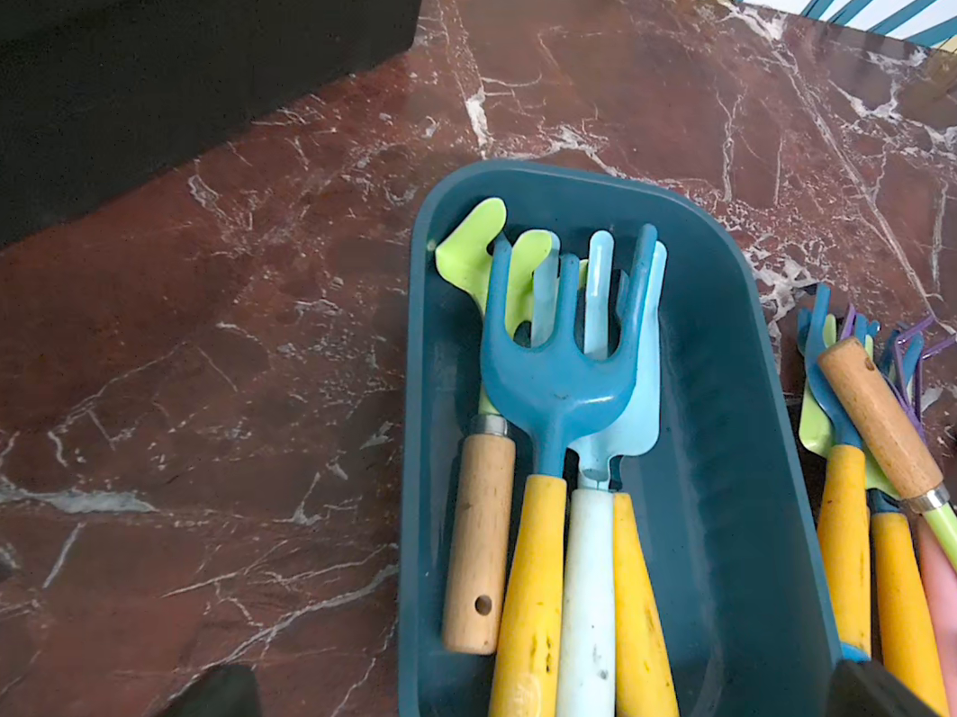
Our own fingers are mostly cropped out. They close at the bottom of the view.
<question>What's the left-right separation from the fingertips to the wooden handle at [485, 466]? Roughly is fine.</question>
<answer>0.02 metres to the left</answer>
<question>After a 0.3 metres push forward along its pointing axis, is the end effector still shy of the wooden handle at [485, 466]?</question>
<answer>No</answer>
